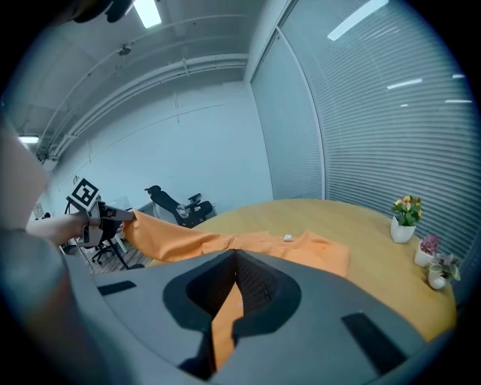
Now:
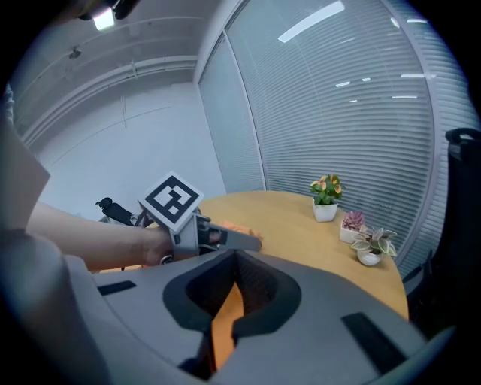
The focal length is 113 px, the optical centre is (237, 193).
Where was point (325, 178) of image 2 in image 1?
[409, 198]
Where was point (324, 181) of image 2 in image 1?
[408, 201]
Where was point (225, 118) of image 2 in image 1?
[282, 117]
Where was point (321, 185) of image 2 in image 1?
[406, 205]
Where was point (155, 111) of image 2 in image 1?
[207, 108]
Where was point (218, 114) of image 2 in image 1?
[273, 113]
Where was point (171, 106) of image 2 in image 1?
[223, 103]
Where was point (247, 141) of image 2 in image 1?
[308, 143]
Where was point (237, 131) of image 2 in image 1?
[296, 131]
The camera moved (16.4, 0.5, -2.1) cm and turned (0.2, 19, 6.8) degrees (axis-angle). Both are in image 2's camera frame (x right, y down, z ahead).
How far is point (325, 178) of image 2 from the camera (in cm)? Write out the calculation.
In image 1: (409, 198)
Lens distortion: too large to triangulate
Depth ≈ 29.9 cm
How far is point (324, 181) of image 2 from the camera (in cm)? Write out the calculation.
In image 1: (408, 201)
Lens distortion: too large to triangulate
Depth ≈ 29.4 cm
